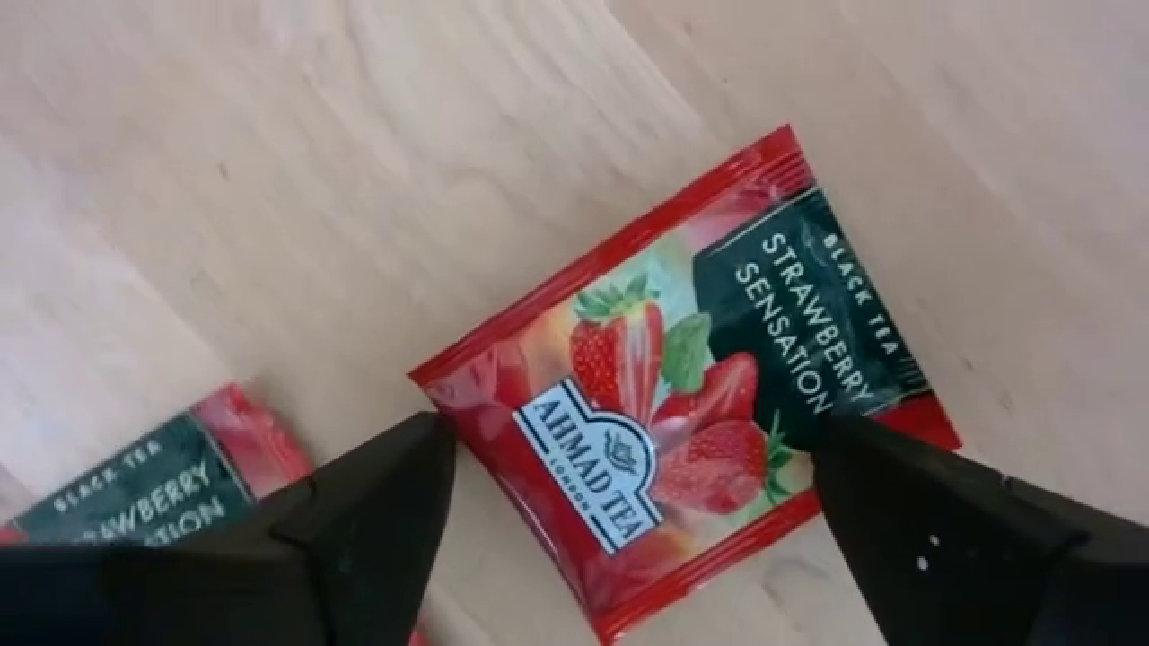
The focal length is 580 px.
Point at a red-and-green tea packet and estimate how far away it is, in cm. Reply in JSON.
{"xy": [632, 393], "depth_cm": 7.8}
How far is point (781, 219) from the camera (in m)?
0.075
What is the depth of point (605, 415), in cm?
7.9
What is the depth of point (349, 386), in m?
0.084
